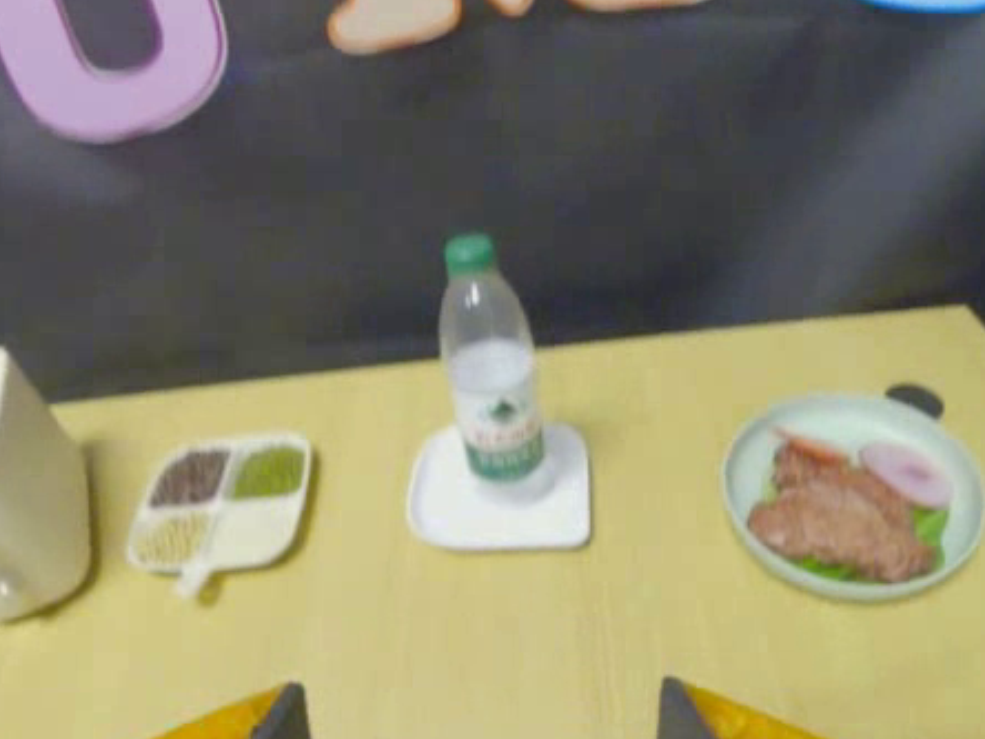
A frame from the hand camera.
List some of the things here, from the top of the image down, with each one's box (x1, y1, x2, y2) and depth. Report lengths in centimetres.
plastic bottle: [439, 233, 555, 502], 45.3 cm
white divided dish: [406, 424, 592, 550], 55.7 cm
white divided dish: [122, 433, 315, 575], 55.2 cm
meat: [748, 442, 938, 584], 46.3 cm

